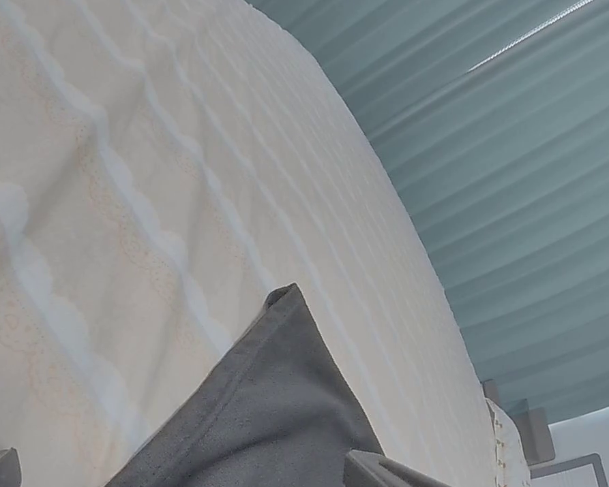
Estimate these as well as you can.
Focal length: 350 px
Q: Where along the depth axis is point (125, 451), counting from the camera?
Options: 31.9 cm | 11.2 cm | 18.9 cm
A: 11.2 cm
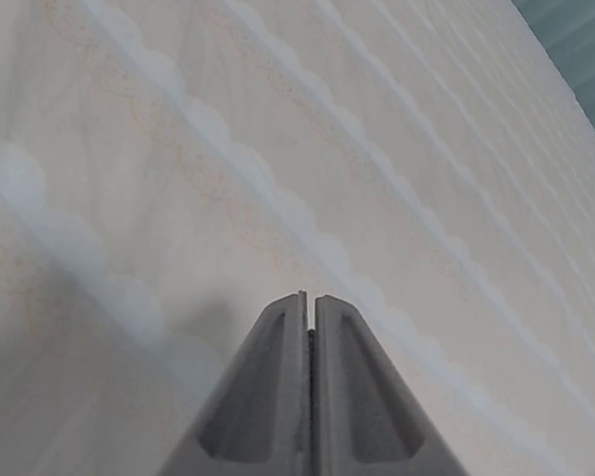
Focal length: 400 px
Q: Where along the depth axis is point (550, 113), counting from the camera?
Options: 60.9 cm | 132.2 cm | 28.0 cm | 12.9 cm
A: 60.9 cm
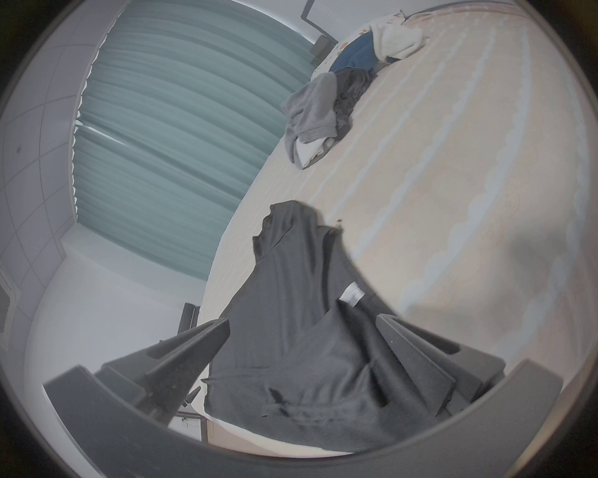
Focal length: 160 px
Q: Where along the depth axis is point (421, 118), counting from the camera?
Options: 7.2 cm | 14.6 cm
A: 14.6 cm
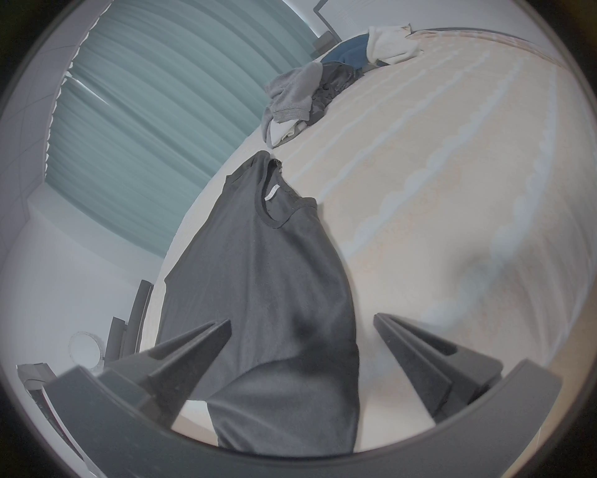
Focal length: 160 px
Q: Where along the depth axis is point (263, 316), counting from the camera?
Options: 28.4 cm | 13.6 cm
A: 13.6 cm
